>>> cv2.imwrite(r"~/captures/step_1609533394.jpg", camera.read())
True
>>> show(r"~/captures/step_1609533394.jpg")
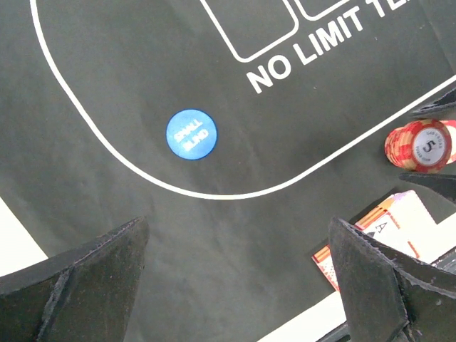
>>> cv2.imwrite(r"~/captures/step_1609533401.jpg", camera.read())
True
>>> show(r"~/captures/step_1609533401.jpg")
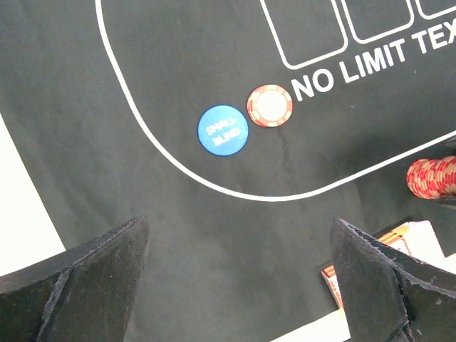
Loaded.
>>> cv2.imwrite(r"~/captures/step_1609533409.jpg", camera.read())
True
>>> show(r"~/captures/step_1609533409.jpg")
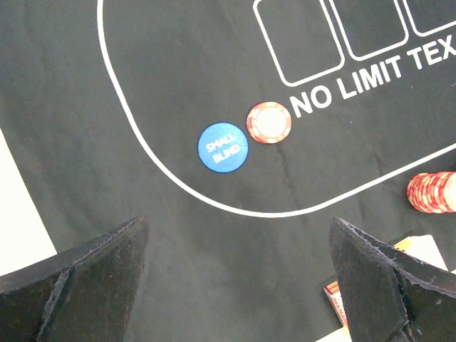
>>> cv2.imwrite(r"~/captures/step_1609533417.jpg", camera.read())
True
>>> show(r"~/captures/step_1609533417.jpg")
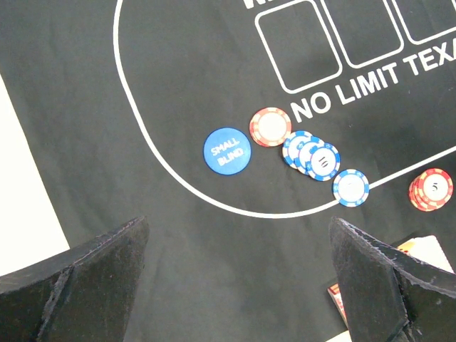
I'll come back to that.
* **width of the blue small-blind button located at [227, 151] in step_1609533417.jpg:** 2 in.
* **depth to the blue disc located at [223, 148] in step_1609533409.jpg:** 12 in.
